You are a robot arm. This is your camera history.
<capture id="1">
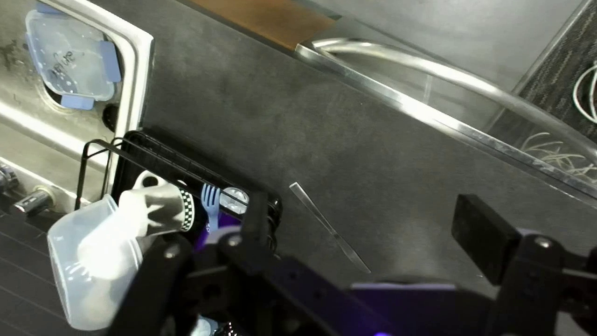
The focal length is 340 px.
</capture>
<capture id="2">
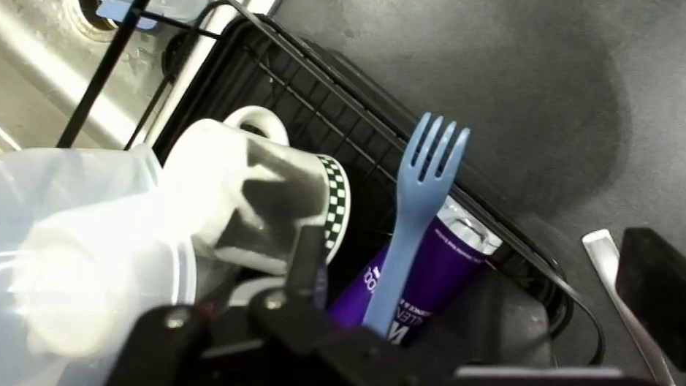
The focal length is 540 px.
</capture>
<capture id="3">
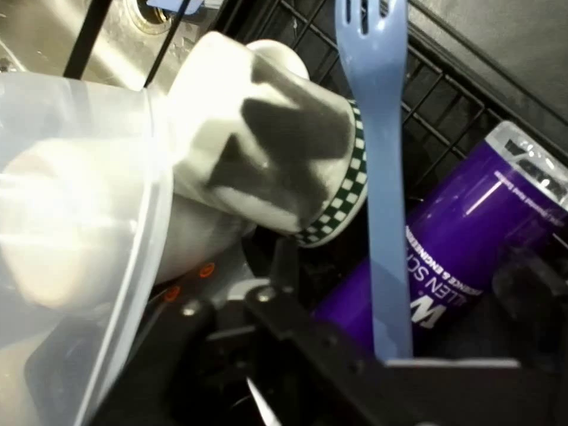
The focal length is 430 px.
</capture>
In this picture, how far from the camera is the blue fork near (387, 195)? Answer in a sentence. Seen from the camera, the blue fork near (387, 195) lies at a depth of 17.2 cm.
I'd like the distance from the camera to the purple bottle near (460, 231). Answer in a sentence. From the look of it, the purple bottle near (460, 231) is 17.5 cm from the camera.
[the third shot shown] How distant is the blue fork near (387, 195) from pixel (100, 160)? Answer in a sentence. Between pixel (100, 160) and the blue fork near (387, 195), the distance is 12.2 cm.
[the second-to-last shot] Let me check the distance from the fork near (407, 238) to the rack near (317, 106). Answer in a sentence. The distance separating the fork near (407, 238) and the rack near (317, 106) is roughly 13.2 cm.
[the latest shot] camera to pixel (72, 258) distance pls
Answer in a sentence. The estimated depth of pixel (72, 258) from the camera is 17.4 cm.
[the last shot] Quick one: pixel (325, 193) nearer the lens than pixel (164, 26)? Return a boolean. True
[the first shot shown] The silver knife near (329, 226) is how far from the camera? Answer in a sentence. The silver knife near (329, 226) lies at roughly 59.6 cm from the camera.
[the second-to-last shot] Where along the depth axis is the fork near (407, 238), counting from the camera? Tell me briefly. The scene depth at the fork near (407, 238) is 27.9 cm.
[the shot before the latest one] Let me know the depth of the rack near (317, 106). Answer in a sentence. The range from the camera to the rack near (317, 106) is 36.8 cm.
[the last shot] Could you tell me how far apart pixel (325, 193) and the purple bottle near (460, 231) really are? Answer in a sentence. Measured in 3D, the distance from pixel (325, 193) to the purple bottle near (460, 231) is 6.4 cm.
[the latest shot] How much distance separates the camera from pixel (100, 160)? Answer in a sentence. The distance between the camera and pixel (100, 160) comes out to 19.2 cm.
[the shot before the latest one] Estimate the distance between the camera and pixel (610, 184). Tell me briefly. The picture puts pixel (610, 184) at a depth of 33.7 cm.
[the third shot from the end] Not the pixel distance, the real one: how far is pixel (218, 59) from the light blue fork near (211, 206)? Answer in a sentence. The real-world distance between pixel (218, 59) and the light blue fork near (211, 206) is approximately 21.8 cm.
